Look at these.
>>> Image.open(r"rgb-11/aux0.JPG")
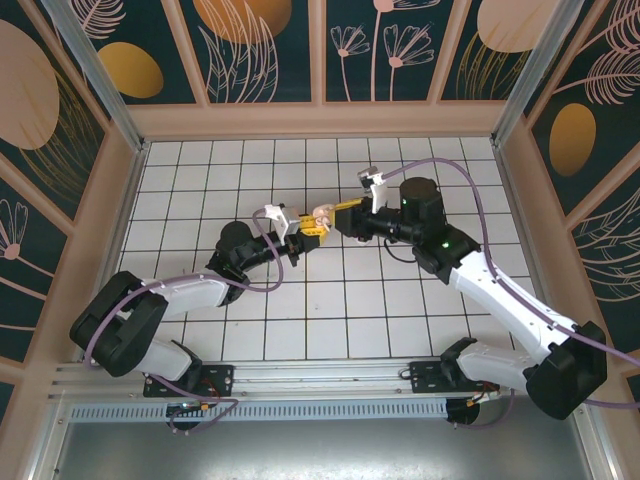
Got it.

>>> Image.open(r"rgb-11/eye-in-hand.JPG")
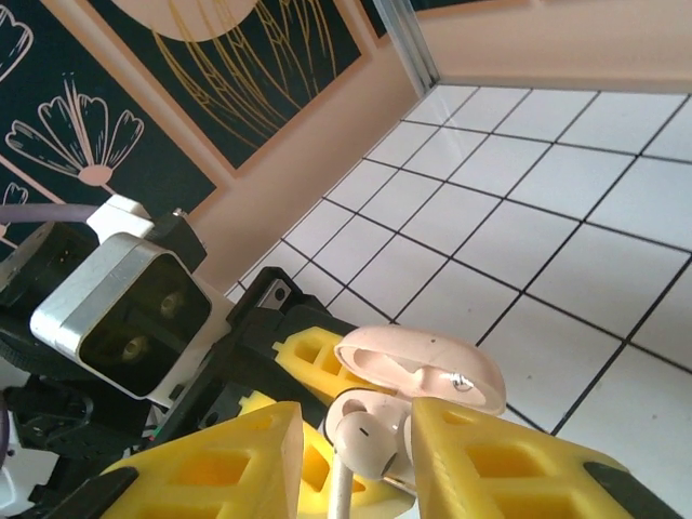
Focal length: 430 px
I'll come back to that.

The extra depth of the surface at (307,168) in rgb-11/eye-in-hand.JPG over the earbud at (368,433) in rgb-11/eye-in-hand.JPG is 654 mm.
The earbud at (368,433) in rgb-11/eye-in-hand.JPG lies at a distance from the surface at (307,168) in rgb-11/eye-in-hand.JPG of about 694 mm.
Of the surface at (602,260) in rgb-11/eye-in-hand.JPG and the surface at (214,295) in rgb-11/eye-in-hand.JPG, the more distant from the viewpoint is the surface at (602,260) in rgb-11/eye-in-hand.JPG.
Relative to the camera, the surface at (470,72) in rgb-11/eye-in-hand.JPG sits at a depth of 759 mm.
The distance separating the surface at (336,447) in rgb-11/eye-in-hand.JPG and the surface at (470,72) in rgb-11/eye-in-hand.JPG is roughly 783 mm.
